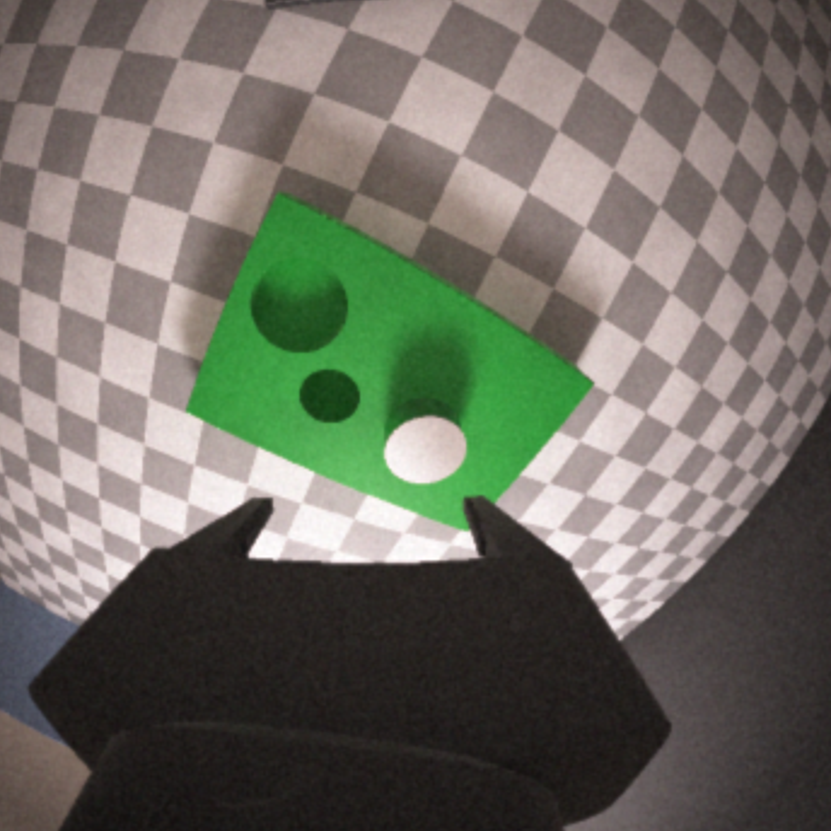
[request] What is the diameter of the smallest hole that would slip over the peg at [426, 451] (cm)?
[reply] Around 4.5 centimetres.
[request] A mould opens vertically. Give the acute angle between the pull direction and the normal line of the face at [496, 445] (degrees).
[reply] Around 0 degrees.
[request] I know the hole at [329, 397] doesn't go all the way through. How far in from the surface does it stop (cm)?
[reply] Around 2.4 centimetres.
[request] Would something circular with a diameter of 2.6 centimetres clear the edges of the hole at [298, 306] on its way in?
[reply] Yep.
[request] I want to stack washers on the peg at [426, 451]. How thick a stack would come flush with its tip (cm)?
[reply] Around 2.1 centimetres.
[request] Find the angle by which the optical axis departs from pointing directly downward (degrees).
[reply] Around 31 degrees.
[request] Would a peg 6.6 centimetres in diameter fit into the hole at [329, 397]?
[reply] Nope.
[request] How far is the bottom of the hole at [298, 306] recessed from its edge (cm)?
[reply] Around 1.5 centimetres.
